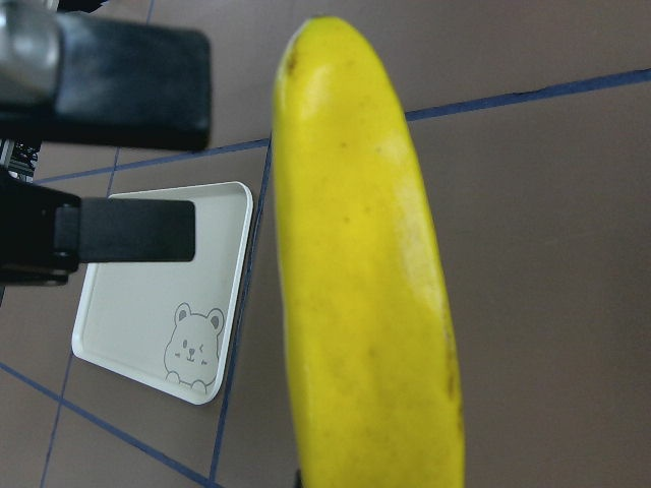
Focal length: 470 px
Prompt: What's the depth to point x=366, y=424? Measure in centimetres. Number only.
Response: 10.2

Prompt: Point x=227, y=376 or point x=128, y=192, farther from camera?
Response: point x=128, y=192

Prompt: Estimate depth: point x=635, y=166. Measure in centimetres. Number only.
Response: 32.1

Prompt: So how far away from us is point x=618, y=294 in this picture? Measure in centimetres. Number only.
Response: 31.1

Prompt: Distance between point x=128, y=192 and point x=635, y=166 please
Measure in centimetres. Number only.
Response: 70.1

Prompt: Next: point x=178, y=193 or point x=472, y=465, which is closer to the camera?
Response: point x=472, y=465

